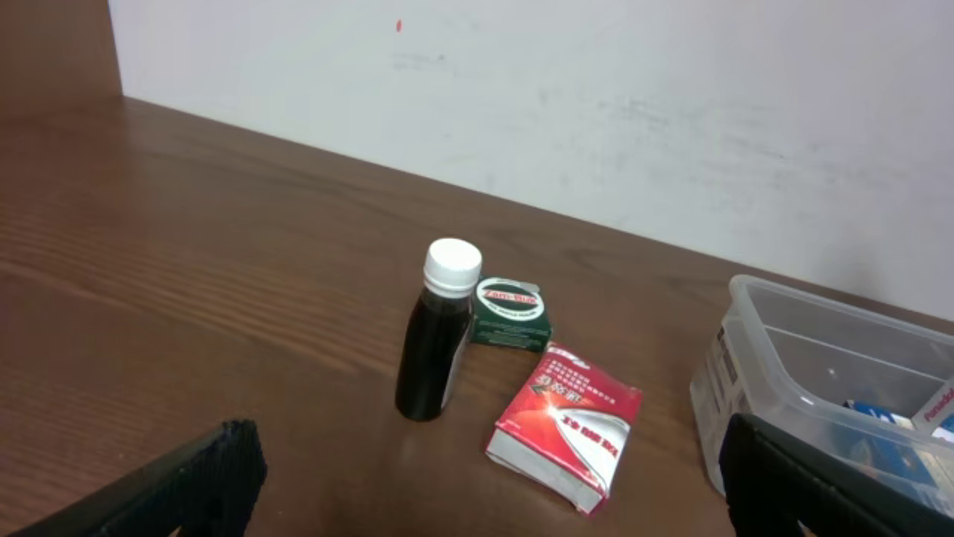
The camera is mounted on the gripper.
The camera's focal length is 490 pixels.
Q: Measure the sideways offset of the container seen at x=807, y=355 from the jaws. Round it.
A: right: 9 inches
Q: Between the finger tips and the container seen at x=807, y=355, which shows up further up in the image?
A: the container seen at x=807, y=355
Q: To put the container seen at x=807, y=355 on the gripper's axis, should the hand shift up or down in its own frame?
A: down
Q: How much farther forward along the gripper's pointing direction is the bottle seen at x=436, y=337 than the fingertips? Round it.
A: 6 inches
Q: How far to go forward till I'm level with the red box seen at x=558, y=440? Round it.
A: 5 inches
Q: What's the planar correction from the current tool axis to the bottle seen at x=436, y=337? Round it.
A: left: 1 inch, down: 3 inches
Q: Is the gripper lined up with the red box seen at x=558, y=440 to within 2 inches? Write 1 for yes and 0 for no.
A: 0
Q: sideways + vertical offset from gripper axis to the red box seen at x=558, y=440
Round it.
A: right: 2 inches, down: 5 inches
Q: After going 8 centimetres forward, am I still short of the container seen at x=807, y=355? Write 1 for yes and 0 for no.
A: 1
